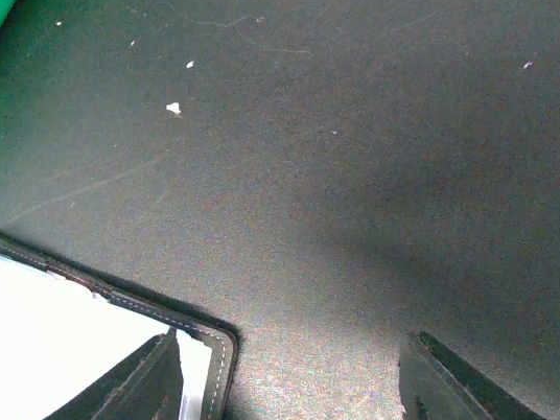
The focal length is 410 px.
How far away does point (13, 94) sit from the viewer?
0.658 feet

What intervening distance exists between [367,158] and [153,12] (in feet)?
0.36

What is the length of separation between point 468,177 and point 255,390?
10.3 cm

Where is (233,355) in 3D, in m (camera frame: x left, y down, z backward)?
(0.017, 0.053, -0.149)

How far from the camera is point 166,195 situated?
0.537 feet

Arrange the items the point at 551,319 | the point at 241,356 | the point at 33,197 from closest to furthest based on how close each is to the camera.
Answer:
the point at 551,319 → the point at 241,356 → the point at 33,197

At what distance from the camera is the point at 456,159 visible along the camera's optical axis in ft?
0.41

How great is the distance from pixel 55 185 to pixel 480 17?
0.18m

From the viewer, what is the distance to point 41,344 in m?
0.18

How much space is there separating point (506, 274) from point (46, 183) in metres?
0.19

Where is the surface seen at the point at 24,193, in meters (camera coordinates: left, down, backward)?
(0.124, -0.008, -0.196)

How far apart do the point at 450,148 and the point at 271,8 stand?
81 mm

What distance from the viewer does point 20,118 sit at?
198 mm

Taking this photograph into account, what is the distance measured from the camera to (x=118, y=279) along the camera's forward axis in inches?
6.79

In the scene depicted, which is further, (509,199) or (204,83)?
(204,83)

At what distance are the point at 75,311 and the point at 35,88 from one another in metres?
0.11

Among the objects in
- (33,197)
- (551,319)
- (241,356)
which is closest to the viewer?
(551,319)

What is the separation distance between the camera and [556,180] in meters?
0.11

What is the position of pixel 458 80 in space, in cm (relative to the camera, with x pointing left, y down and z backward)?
(-5.4, -3.9, -12.4)

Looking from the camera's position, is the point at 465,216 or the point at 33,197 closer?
the point at 465,216

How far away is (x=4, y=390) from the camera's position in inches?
7.25

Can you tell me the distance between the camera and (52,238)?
0.616ft
